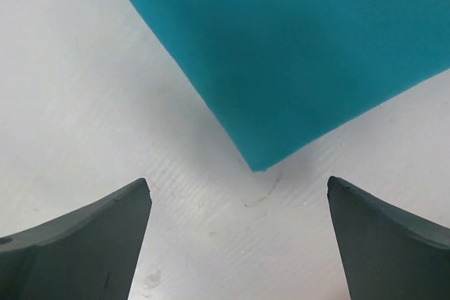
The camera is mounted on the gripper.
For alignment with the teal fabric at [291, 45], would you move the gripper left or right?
For the teal fabric, it's right.
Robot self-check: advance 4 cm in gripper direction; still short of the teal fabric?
yes
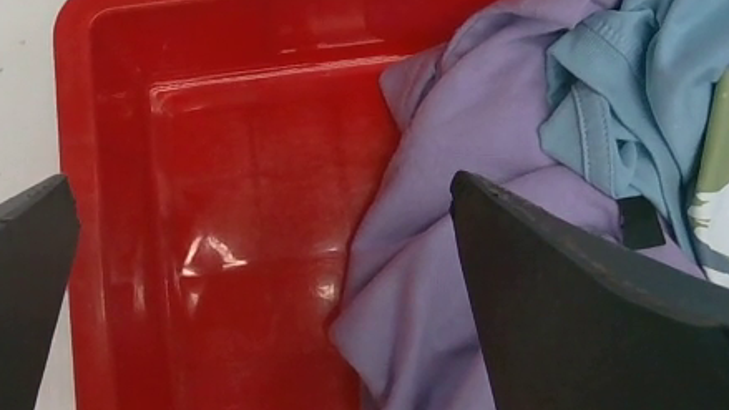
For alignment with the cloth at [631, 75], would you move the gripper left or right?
For the cloth at [631, 75], it's right.
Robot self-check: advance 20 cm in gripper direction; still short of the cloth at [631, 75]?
no
